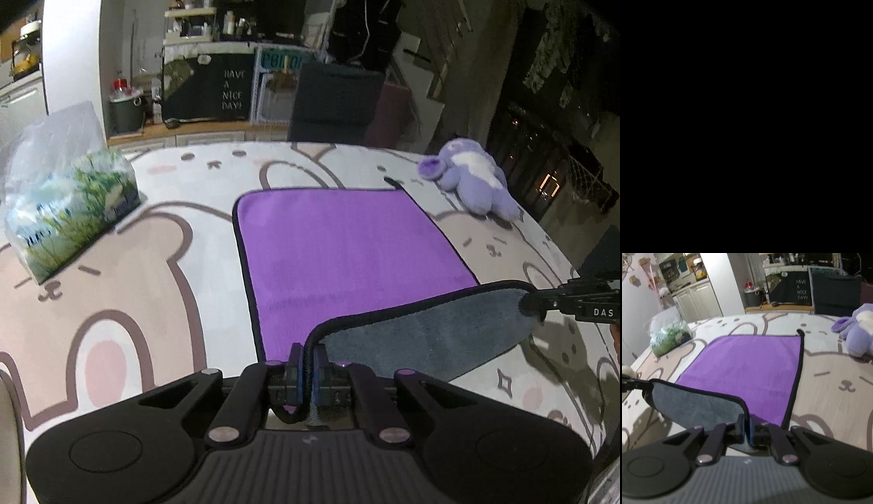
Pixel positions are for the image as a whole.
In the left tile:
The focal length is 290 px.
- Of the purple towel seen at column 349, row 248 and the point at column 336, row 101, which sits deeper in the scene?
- the point at column 336, row 101
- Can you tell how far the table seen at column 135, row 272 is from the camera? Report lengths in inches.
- About 10.2 inches from the camera.
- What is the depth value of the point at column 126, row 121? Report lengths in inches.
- Around 56.2 inches.
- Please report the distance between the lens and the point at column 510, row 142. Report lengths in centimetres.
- Maybe 213.8 centimetres.
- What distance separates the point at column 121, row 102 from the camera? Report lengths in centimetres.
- It's 131.0 centimetres away.
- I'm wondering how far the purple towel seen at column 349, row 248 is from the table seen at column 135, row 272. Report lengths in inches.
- They're about 9.3 inches apart.
